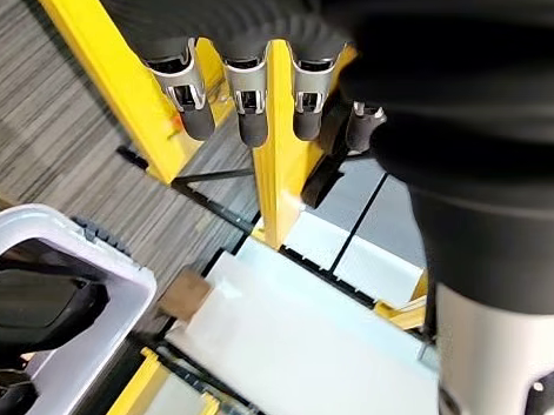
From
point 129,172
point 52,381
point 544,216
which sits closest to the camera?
point 544,216

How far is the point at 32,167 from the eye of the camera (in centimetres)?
77.6

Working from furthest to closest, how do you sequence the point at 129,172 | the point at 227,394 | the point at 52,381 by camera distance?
the point at 227,394
the point at 129,172
the point at 52,381

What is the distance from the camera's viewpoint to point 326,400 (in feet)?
5.47

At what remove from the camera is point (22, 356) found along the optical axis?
43.6 cm

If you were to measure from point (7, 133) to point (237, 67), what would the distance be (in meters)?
0.75

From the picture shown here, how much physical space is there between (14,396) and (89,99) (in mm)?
611

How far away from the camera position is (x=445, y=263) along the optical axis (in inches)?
2.59

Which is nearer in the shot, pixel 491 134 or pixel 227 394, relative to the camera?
pixel 491 134

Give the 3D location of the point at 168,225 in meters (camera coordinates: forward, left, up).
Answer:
(1.456, 0.431, -0.071)

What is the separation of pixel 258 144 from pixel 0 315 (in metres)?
0.36

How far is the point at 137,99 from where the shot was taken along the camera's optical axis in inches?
27.25

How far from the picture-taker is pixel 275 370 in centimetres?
168.2

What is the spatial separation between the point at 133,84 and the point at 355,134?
609 millimetres

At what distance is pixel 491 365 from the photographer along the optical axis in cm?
6.7

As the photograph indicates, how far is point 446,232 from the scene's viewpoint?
0.06 m

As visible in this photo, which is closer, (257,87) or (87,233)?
(257,87)

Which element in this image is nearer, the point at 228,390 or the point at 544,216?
the point at 544,216

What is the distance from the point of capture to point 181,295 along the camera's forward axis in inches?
63.64

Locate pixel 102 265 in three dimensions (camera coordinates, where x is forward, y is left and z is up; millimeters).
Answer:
(424, 202, -67)

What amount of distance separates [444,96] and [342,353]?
186.6 cm

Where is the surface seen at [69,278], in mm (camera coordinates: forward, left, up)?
(433, 245, -84)

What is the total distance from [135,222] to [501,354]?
129.4 centimetres
